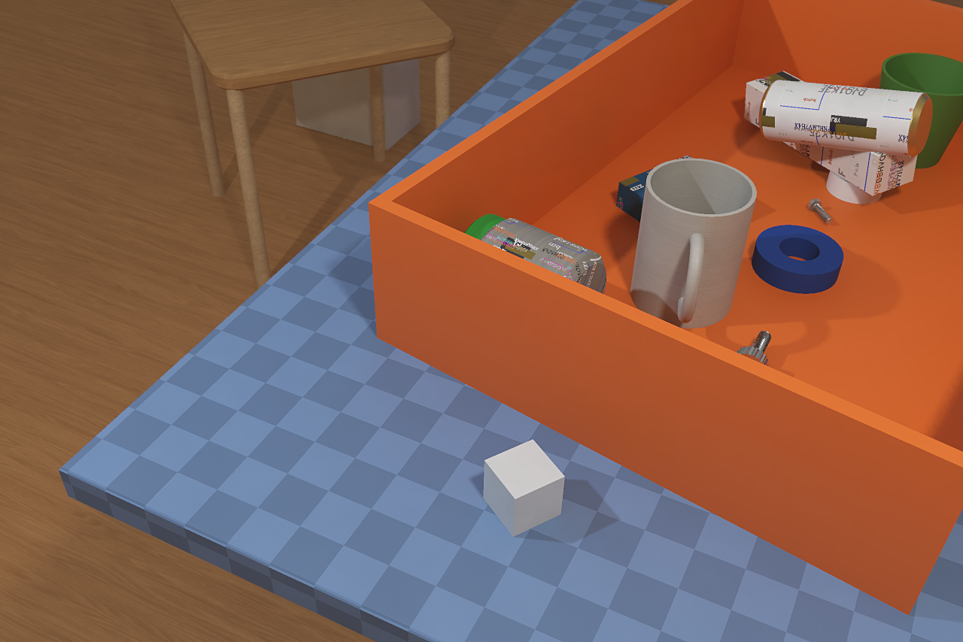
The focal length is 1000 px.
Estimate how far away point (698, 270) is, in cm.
68.4
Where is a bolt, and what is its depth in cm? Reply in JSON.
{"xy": [819, 210], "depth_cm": 87.3}
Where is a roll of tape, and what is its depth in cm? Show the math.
Pixel: (795, 271)
Edge pixels: (755, 248), (839, 269)
Size in the image = √((839 - 755)² + (269 - 248)²) = 87 px
Real size ≈ 6.7 cm
Depth = focal length · real size / size in the image = 1000 · 6.7 / 87 = 77.0 cm
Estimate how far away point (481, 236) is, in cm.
72.3
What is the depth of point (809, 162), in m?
0.950
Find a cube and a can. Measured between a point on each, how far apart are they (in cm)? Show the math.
Cube: at (523, 487), depth ≈ 59.1 cm
Can: at (846, 117), depth ≈ 83.5 cm
Gap across the image ≈ 39.0 cm
Depth gap = 83.5 - 59.1 = 24.4 cm
Distance = √(gap across the image² + depth gap²) = √(39.0² + 24.4²) = 46.0 cm
